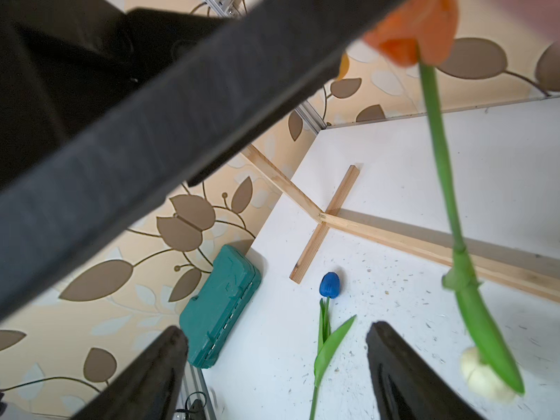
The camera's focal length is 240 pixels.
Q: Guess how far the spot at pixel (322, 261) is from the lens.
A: Around 481 mm
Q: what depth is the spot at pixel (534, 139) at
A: Around 325 mm
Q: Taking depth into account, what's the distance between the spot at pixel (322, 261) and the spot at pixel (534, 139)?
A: Around 351 mm
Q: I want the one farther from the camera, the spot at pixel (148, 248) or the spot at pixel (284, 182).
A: The spot at pixel (148, 248)
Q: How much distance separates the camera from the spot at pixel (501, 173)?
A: Around 335 mm
